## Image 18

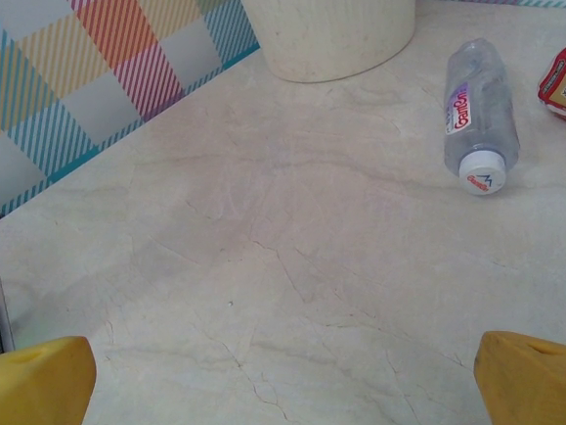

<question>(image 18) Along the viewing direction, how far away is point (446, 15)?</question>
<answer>21.4 inches</answer>
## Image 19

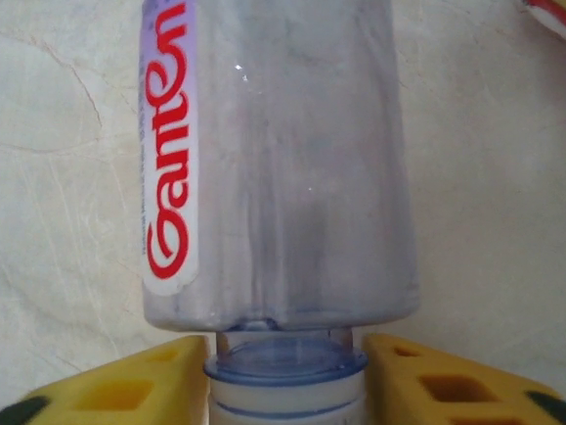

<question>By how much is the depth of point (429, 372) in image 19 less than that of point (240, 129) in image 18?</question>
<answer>16.7 inches</answer>
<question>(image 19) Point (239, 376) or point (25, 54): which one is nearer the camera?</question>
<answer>Point (239, 376)</answer>
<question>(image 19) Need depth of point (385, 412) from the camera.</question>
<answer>2.8 inches</answer>
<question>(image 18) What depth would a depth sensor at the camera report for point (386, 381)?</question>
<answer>9.6 inches</answer>
